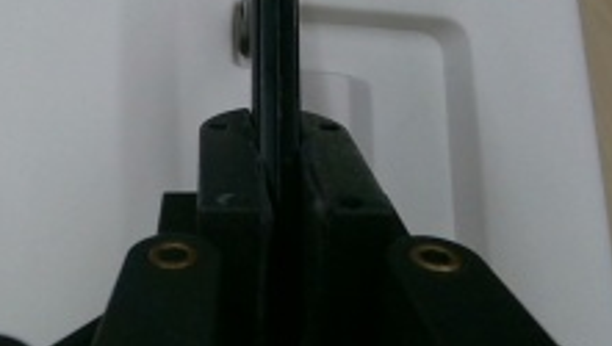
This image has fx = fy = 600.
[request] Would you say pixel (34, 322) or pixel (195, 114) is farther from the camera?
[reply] Pixel (195, 114)
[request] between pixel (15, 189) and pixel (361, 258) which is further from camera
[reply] Pixel (15, 189)
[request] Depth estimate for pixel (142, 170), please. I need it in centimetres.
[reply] 10.9 centimeters
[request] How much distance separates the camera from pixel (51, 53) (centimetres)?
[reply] 11.0 centimeters
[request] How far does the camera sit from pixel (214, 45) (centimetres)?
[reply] 12.2 centimeters
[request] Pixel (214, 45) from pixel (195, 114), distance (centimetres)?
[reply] 1.7 centimeters
